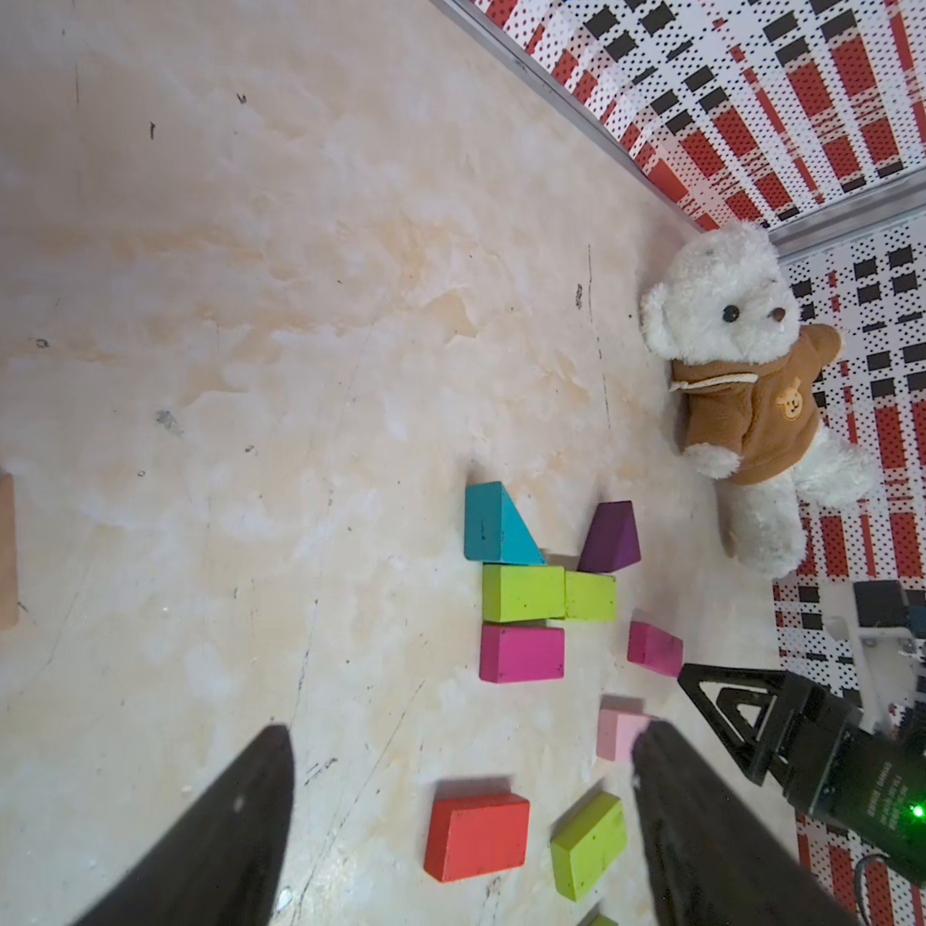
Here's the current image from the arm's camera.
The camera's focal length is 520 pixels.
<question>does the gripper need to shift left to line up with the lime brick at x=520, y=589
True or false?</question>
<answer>False</answer>
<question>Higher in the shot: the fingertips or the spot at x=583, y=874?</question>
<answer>The fingertips</answer>
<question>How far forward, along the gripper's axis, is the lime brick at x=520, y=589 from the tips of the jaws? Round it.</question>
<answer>18 cm</answer>
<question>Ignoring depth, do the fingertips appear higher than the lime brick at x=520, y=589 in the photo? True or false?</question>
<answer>False</answer>
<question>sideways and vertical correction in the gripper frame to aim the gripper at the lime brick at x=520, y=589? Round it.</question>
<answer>3 cm right; 11 cm down</answer>
